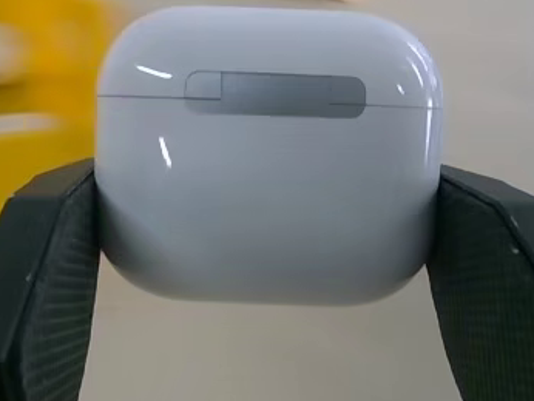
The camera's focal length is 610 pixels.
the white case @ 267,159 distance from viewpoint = 9 cm
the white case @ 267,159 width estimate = 5 cm
